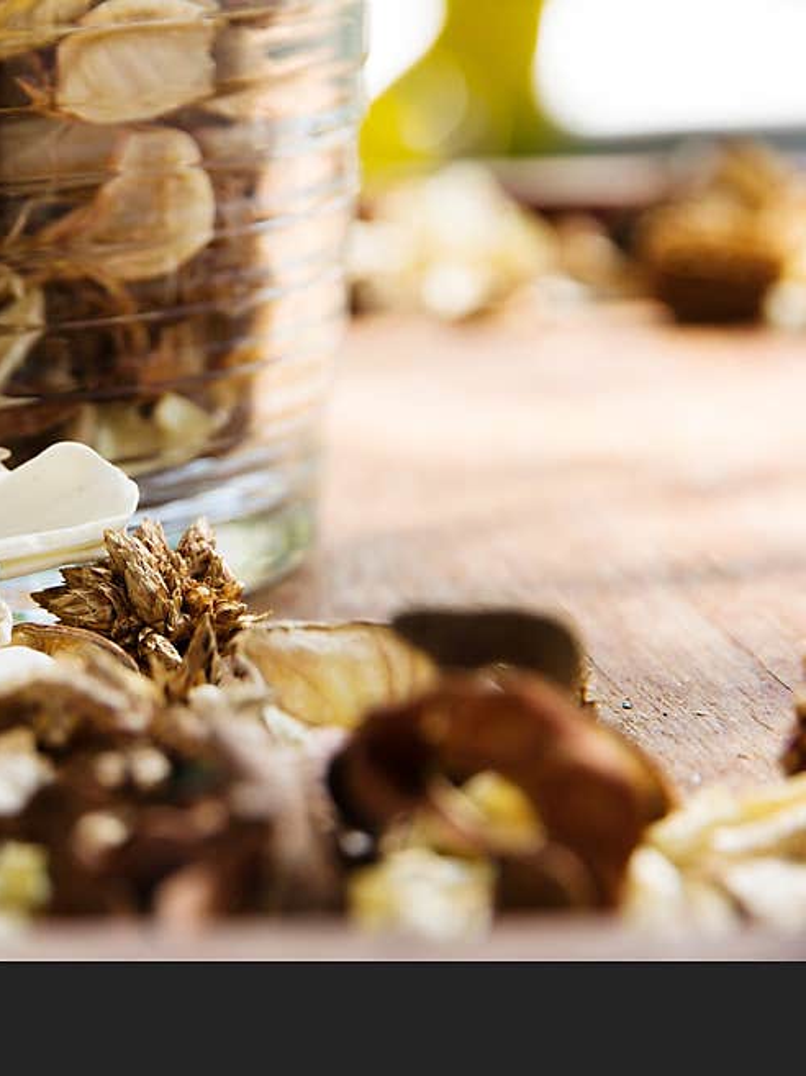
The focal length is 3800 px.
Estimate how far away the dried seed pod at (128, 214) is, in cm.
43.4
